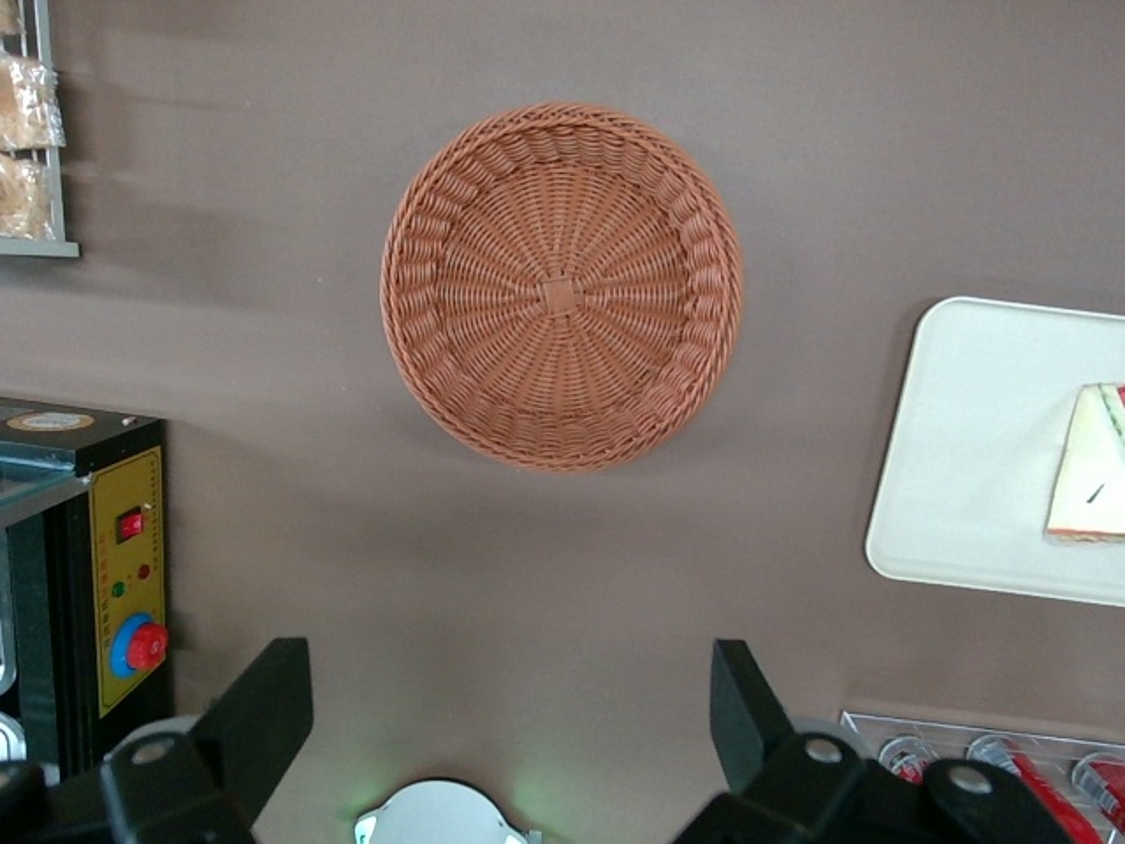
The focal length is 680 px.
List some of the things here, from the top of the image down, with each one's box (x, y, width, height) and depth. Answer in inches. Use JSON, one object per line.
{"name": "round wicker basket", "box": [381, 104, 361, 367], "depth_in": 23.2}
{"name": "white rectangular tray", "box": [867, 297, 258, 308], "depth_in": 23.8}
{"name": "black and yellow machine", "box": [0, 397, 172, 382], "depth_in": 22.4}

